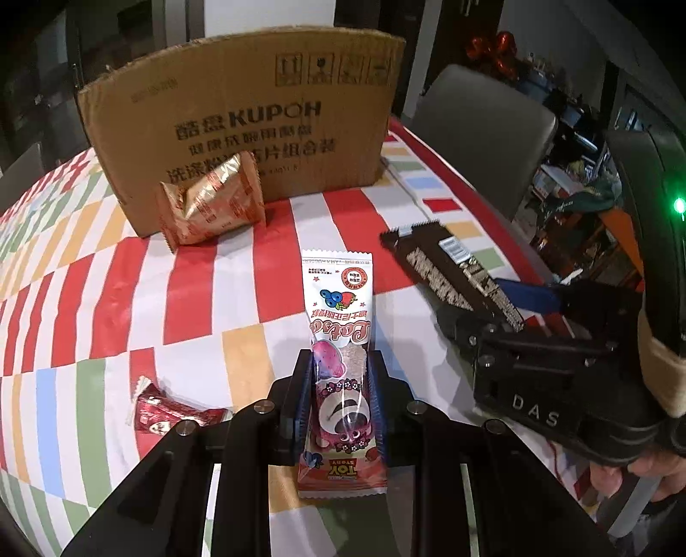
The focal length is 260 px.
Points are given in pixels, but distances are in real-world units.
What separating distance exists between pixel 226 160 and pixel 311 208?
84mm

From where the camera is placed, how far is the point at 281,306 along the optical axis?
0.165 meters

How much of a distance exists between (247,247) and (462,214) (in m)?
0.204

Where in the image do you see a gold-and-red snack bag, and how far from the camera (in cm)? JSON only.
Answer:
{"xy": [210, 202], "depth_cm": 15.1}

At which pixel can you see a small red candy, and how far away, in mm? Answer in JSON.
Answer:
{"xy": [167, 411], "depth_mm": 104}

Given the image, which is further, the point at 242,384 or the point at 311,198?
the point at 311,198

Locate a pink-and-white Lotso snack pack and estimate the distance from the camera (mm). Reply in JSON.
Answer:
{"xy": [339, 326], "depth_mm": 124}

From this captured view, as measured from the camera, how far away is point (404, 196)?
0.242m

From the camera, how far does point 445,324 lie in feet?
0.490

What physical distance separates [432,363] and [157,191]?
20.8 cm

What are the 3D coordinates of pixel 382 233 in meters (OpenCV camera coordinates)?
(0.033, -0.046, 0.203)

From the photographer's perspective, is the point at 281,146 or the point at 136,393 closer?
the point at 136,393

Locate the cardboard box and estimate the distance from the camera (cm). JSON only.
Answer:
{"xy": [249, 124], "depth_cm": 14.8}

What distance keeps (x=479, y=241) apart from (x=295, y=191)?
0.174 metres

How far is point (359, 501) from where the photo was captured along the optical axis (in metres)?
0.105

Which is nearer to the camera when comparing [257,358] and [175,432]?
[175,432]

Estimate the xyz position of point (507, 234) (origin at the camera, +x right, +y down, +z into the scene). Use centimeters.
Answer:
(17.4, -6.0, 23.0)

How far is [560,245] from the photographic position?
1.285 feet

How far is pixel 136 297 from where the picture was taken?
0.513ft

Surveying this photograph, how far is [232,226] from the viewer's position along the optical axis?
18.4 centimetres

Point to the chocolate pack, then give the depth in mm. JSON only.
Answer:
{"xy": [446, 270], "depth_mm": 170}

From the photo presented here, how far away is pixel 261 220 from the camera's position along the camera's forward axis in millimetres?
202

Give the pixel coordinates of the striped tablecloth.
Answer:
(107, 274)
